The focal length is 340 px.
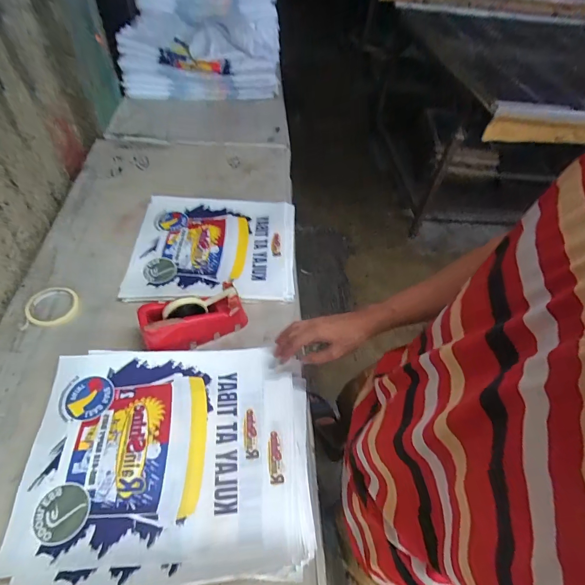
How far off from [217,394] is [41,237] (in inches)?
27.54

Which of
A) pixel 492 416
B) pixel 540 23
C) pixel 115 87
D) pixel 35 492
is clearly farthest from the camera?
pixel 540 23

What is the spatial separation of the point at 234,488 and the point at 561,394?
47.4cm

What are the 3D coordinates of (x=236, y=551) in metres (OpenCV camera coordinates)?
(-0.079, 0.363, 0.483)

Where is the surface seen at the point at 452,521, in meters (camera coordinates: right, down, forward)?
(0.145, 0.208, 0.313)

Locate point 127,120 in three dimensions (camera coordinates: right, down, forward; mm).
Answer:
(-623, -651, 1302)

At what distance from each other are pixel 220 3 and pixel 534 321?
1.790 m

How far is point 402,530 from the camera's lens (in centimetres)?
40.2

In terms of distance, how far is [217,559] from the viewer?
1.562ft

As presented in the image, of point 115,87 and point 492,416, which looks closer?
point 492,416

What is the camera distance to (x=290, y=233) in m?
0.880

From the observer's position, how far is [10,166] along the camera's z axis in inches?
33.44

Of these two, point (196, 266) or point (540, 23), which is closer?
point (196, 266)

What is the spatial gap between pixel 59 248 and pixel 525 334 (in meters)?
0.973

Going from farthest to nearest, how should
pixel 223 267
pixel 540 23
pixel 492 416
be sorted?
pixel 540 23 → pixel 223 267 → pixel 492 416

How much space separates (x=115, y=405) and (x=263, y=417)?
0.256 m

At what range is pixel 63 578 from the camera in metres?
0.451

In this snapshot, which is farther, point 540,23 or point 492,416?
point 540,23

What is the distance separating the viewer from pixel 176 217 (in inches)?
37.08

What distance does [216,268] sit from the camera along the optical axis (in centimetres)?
82.8

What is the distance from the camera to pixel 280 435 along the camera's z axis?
0.588 metres

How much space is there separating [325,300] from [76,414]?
1.205 meters

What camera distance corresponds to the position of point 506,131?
1308mm
